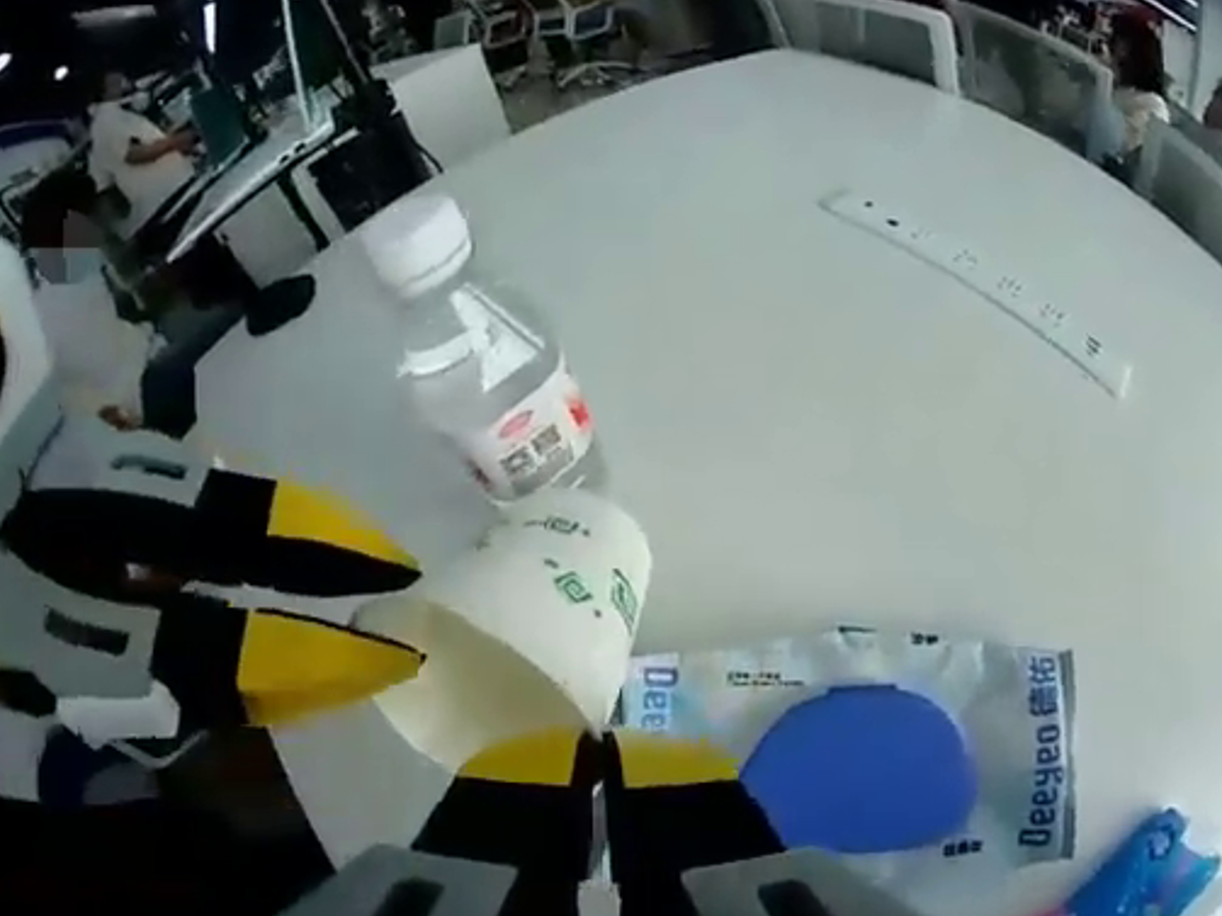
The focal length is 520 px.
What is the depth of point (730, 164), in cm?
44.9
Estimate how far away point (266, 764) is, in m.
0.245
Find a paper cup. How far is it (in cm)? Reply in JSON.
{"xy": [525, 623], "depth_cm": 12.0}
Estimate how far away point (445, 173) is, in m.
0.585
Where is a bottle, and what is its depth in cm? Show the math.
Pixel: (487, 380)
Edges: (415, 405), (536, 319)
Apparent size = sqrt((536 - 415)**2 + (405 - 319)**2) = 148 px
True size ~ 5.2 cm
Distance from the camera = focal length * true size / apparent size = 520 * 5.2 / 148 = 18.3 cm
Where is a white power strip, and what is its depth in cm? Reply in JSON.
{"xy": [875, 217], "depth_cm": 36.5}
